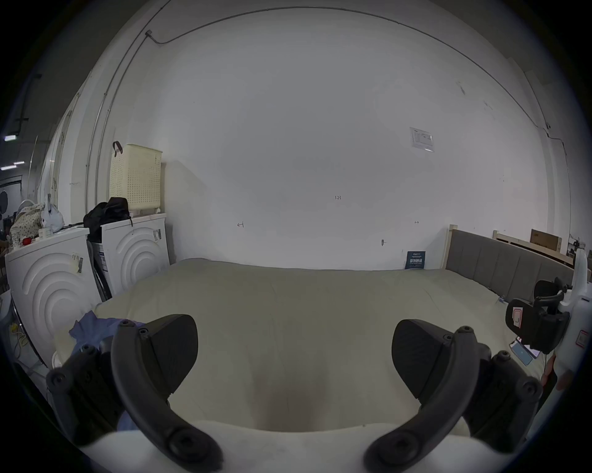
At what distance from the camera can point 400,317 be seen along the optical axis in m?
0.55

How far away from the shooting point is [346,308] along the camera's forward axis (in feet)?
2.11

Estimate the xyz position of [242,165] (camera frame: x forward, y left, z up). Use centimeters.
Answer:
(106.2, 35.9, 47.5)

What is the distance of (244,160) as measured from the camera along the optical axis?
105.5 cm

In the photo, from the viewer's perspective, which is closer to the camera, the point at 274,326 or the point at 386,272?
the point at 274,326

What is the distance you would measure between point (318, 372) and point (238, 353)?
219 millimetres

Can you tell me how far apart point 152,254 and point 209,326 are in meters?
0.82

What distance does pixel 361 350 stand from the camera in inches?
16.32

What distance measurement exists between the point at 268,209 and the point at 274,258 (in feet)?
1.09

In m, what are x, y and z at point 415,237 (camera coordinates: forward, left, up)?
(1.085, -0.862, -0.003)

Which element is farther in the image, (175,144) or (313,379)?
(175,144)

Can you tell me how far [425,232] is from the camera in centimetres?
107.2

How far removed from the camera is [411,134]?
3.104 ft

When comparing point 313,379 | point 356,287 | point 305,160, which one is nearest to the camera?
point 313,379

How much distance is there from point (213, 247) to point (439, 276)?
157.7 cm

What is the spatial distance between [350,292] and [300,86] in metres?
1.35

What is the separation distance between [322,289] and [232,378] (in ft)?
1.91

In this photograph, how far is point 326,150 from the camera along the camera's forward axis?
39.96 inches

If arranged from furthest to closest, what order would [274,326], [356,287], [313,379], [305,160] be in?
[305,160]
[356,287]
[274,326]
[313,379]

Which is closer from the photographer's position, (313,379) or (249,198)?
(313,379)

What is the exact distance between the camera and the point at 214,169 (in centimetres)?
107.7

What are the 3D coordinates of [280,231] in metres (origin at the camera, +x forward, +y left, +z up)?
(1.128, 0.102, 0.039)

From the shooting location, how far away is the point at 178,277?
2.694ft
